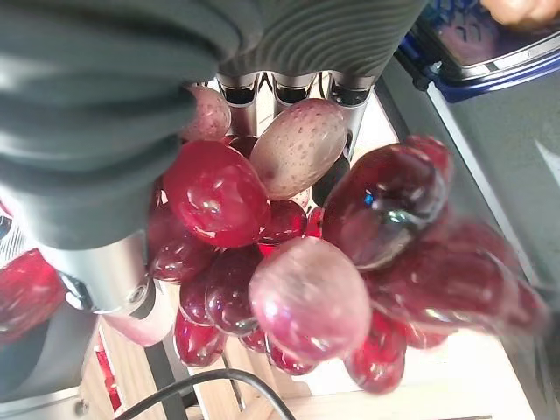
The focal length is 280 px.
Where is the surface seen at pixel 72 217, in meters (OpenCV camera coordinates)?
(-0.035, -0.001, 0.051)

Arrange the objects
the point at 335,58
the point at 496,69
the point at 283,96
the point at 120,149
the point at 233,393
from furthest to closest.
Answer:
the point at 233,393, the point at 496,69, the point at 283,96, the point at 335,58, the point at 120,149

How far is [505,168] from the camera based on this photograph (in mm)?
581

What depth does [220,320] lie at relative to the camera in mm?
78

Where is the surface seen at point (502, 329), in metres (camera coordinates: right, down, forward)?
(0.059, 0.027, 0.069)

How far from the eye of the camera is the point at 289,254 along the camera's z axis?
0.068 m

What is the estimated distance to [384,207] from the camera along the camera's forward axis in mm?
73

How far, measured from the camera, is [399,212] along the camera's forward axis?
2.85 inches

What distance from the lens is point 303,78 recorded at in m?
0.101

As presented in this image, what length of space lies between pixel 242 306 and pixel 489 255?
6.8cm

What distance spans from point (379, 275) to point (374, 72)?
6.3cm

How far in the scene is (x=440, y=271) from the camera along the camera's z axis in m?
0.071

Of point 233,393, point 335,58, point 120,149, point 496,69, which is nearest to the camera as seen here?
point 120,149

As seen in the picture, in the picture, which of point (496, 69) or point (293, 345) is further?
point (496, 69)

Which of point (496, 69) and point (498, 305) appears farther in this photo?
point (496, 69)

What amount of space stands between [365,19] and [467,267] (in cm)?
6.5

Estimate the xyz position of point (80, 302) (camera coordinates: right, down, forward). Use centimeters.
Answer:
(-4.6, 2.0, 6.9)

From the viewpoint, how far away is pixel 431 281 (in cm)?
7.1

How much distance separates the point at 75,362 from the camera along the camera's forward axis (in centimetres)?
13.7

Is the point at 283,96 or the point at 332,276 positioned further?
the point at 283,96

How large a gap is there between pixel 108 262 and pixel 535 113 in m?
0.759

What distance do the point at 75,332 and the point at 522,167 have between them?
0.773 meters
